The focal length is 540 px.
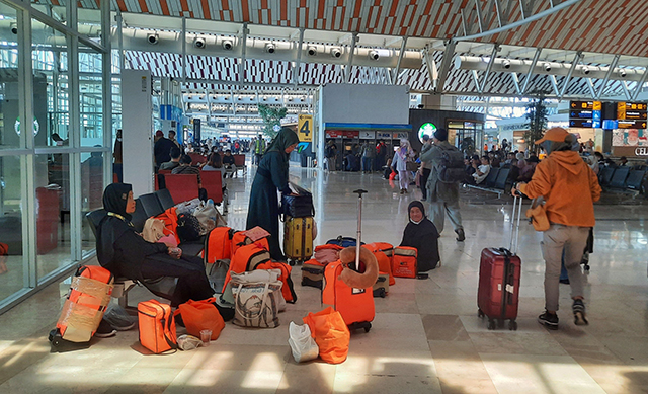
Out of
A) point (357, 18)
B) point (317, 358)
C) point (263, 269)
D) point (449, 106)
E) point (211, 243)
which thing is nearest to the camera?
point (317, 358)

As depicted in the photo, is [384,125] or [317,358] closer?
[317,358]

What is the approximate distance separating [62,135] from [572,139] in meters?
5.00

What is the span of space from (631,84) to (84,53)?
36481 mm

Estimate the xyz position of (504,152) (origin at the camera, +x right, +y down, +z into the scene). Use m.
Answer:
(9.93, -2.45, 29.44)

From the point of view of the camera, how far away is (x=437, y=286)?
5.30 m

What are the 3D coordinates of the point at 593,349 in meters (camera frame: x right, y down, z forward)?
(1.83, 1.04, 3.64)

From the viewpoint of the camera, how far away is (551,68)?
25.7 m

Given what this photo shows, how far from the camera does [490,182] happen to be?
49.2 ft

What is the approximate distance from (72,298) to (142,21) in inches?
695

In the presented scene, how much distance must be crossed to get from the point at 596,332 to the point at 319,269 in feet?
7.88

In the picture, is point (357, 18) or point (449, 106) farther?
point (449, 106)

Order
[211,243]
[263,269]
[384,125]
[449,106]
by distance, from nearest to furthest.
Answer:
[263,269] → [211,243] → [384,125] → [449,106]

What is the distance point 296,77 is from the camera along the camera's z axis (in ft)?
72.0

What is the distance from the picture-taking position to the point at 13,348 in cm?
350

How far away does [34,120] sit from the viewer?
514 centimetres

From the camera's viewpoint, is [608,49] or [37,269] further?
[608,49]

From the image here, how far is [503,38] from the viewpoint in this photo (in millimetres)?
20562

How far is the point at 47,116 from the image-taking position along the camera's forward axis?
568 centimetres

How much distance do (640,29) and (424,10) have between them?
28.7ft

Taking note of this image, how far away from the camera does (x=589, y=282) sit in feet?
18.4

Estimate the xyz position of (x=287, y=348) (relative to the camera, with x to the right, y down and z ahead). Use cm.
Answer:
(-25, 101, 358)

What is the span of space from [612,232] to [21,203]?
8.59 metres
